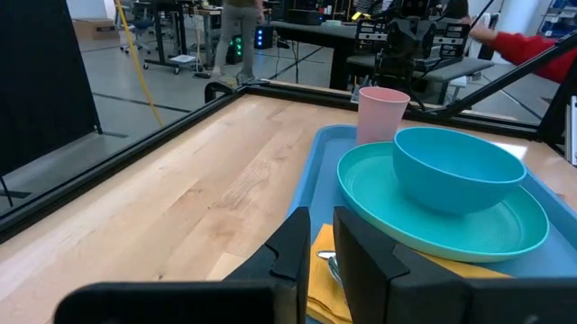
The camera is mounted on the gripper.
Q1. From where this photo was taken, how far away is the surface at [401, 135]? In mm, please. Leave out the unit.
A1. 406

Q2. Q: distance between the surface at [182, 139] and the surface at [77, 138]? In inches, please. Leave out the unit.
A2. 96.3

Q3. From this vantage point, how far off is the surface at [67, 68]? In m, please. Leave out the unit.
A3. 2.209

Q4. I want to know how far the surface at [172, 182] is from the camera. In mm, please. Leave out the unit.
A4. 415

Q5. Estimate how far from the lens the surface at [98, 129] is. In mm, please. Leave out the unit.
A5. 2627

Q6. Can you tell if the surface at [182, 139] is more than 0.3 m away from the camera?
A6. yes

